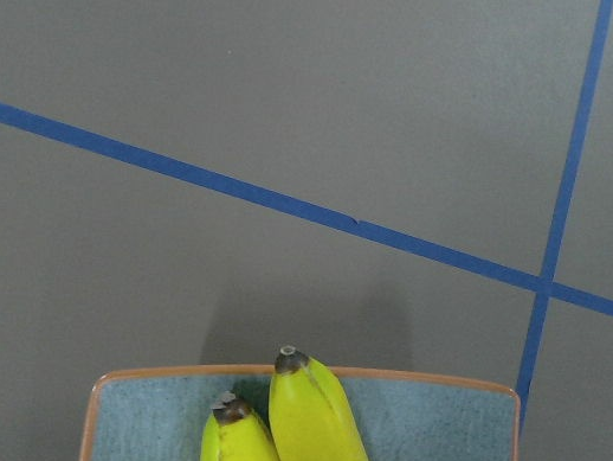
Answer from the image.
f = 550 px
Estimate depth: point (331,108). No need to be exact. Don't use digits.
thirty-four centimetres
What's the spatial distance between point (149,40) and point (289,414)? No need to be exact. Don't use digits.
twenty-two centimetres
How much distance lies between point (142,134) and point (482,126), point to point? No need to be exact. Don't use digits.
twenty-one centimetres
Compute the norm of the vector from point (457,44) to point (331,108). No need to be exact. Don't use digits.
ten centimetres
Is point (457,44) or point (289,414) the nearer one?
point (289,414)
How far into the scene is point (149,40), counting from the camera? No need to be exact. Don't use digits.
thirty-one centimetres
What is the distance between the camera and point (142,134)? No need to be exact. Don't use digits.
thirty-one centimetres
